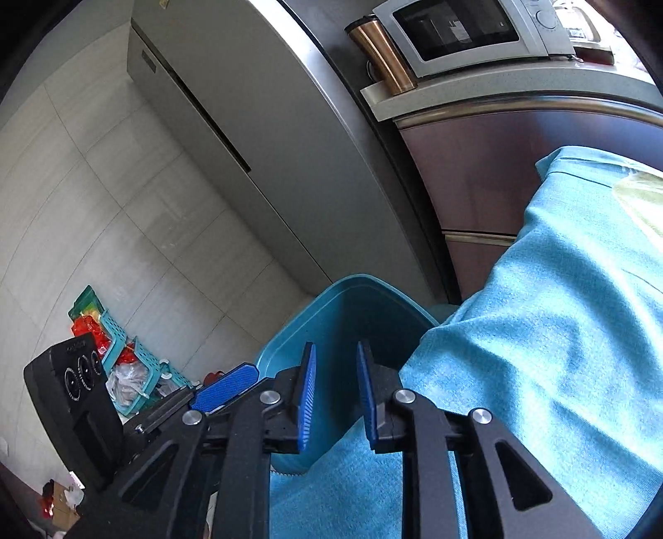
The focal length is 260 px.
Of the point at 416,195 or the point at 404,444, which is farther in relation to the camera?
the point at 416,195

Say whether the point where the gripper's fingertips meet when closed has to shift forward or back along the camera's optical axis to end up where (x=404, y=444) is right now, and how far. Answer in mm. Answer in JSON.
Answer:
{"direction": "back", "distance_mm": 63}

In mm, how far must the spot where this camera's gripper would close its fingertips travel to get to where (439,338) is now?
61

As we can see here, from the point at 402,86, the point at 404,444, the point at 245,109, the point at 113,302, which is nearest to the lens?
the point at 404,444

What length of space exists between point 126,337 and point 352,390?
1.040m

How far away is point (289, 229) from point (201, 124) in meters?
0.555

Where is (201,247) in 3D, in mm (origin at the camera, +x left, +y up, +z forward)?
(652, 200, 1138)

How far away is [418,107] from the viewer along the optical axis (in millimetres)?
386

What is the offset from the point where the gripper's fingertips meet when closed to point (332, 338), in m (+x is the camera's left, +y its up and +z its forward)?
(0.001, -0.032, 0.210)

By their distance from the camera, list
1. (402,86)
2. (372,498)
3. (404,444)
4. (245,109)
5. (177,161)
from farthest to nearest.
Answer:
1. (177,161)
2. (245,109)
3. (402,86)
4. (372,498)
5. (404,444)

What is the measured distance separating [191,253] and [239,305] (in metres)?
0.385

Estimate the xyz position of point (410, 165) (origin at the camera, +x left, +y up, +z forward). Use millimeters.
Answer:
(-194, 304, 561)

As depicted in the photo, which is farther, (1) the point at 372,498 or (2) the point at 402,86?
(2) the point at 402,86

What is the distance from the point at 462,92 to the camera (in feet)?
1.003

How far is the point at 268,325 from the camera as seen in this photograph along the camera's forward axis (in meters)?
1.441

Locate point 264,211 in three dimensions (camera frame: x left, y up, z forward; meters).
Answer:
(0.282, 0.312, 0.990)

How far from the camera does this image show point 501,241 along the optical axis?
0.511m

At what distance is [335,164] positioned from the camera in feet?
1.795

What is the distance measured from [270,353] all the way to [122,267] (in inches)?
42.84

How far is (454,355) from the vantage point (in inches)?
4.81

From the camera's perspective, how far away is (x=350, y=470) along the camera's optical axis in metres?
0.107

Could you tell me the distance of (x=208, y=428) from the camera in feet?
0.224

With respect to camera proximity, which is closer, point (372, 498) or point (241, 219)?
point (372, 498)

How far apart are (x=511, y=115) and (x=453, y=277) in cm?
57.4

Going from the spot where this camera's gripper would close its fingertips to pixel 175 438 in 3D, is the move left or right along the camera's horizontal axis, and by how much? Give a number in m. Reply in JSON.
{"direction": "left", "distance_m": 0.050}

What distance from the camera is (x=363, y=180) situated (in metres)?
0.539

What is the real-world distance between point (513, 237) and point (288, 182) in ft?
2.097
